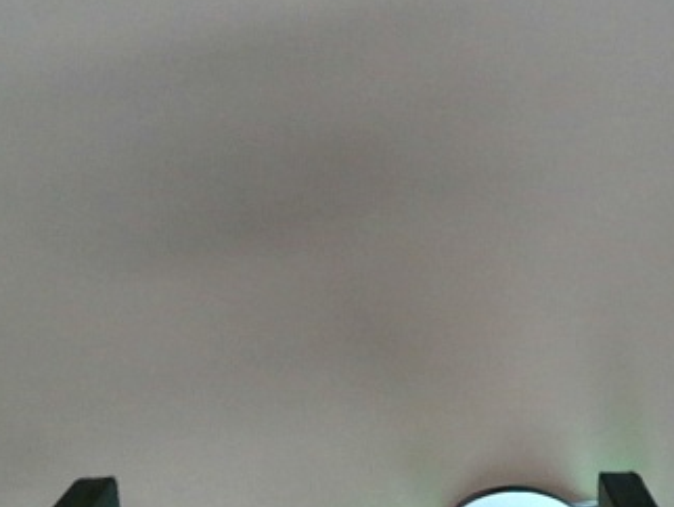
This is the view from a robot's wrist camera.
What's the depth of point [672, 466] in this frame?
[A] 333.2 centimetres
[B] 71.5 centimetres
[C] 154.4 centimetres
B
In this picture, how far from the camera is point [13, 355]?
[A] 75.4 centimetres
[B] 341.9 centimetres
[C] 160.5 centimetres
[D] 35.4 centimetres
A
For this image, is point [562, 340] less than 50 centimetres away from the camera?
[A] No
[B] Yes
A
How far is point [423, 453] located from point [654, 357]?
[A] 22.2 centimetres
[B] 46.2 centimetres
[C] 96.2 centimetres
A
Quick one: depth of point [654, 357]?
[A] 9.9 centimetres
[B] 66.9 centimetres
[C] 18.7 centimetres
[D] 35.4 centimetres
B
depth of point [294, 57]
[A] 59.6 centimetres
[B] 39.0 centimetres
A
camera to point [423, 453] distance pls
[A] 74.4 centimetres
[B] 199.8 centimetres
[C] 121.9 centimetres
A
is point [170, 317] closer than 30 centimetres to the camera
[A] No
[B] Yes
A
